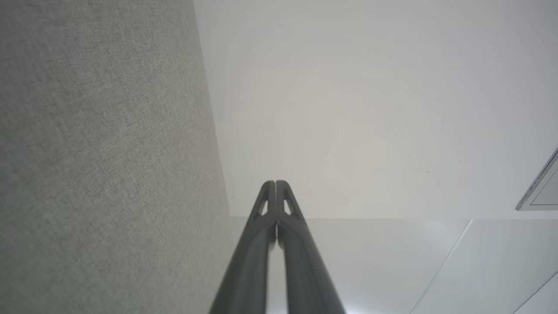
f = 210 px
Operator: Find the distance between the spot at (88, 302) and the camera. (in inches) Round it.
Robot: 6 in
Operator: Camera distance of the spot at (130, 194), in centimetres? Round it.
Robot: 18 cm
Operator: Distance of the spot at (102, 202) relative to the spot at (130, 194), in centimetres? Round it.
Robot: 3 cm
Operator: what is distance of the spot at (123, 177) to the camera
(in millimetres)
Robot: 173 mm
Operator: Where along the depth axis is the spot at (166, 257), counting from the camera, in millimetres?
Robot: 236 mm
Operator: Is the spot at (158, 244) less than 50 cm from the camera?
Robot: yes
